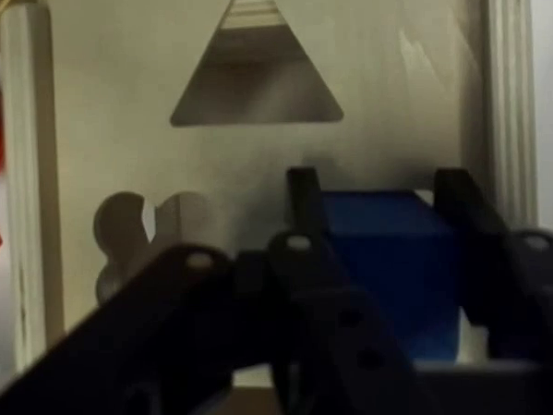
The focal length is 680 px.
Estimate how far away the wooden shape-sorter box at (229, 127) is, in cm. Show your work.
Physical size ≈ 13.9 cm
Opposite edges: (6, 151), (529, 97)
Apparent size = sqrt((529 - 6)^2 + (151 - 97)^2) = 526 px
Depth = focal length * physical size / apparent size = 680 * 13.9 / 526 = 18.0 cm
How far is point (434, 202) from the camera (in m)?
0.170
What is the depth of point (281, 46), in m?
0.183
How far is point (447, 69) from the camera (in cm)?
17.5
